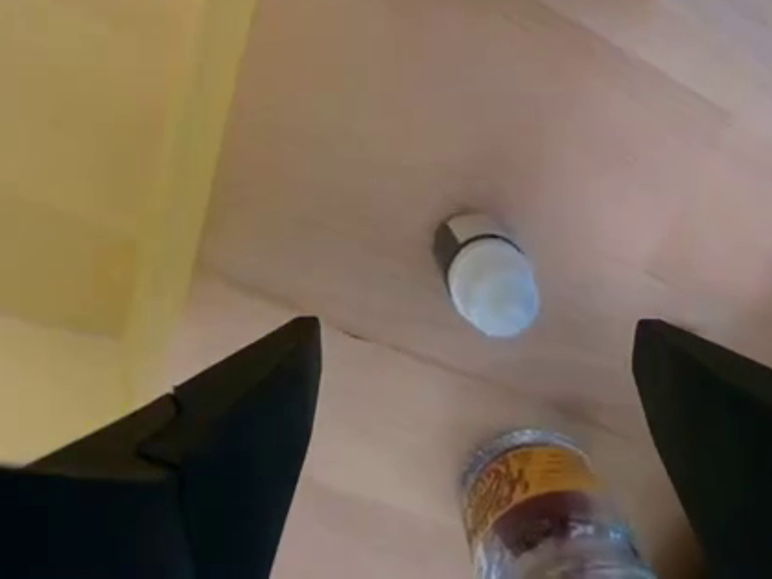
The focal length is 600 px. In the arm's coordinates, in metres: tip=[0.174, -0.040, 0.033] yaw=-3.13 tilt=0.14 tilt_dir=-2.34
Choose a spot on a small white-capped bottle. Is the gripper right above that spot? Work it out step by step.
Small white-capped bottle: at (485, 275)
Going straight down, the gripper lands at: (478, 327)
Gap right in the picture ≈ 0.002 m
Gap up in the picture ≈ 0.010 m
Picture right, in the arm's axes = (cos(yaw), sin(yaw)) = (cos(-3.13), sin(-3.13)) = (-1.000, -0.012)
Picture up, in the arm's axes = (-sin(yaw), cos(yaw)) = (0.012, -1.000)
Move = gap right × picture right + gap up × picture up = 0.002 × (-1.000, -0.012) + 0.010 × (0.012, -1.000) = (-0.002, -0.010) m
Target = tip + move = (0.174, -0.040) + (-0.002, -0.010) = (0.172, -0.050) m
Length of the move = √((-0.002)² + (-0.010)²) = 0.010 m
Lined up (within 0.02 m)? 0.010 < 0.02, so yes
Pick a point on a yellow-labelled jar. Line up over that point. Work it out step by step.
Yellow-labelled jar: at (551, 506)
Going straight down, the gripper lands at: (478, 327)
Gap right in the picture ≈ 0.021 m
Gap up in the picture ≈ -0.052 m
Picture right, in the arm's axes = (cos(yaw), sin(yaw)) = (cos(-3.13), sin(-3.13)) = (-1.000, -0.012)
Picture up, in the arm's axes = (-sin(yaw), cos(yaw)) = (0.012, -1.000)
Move = gap right × picture right + gap up × picture up = 0.021 × (-1.000, -0.012) + (-0.052) × (0.012, -1.000) = (-0.022, 0.052) m
Target = tip + move = (0.174, -0.040) + (-0.022, 0.052) = (0.152, 0.012) m
Length of the move = √((-0.022)² + 0.052²) = 0.056 m
Lined up before the move (within 0.02 m)? 0.056 ≥ 0.02, so no
